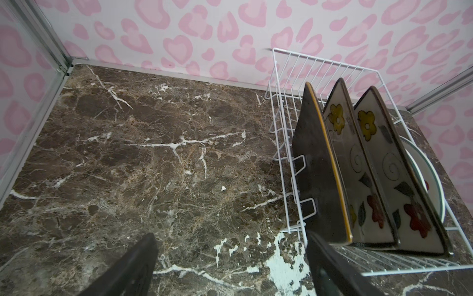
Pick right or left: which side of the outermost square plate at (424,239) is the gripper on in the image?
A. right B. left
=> B. left
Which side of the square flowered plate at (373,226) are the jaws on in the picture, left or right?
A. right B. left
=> B. left
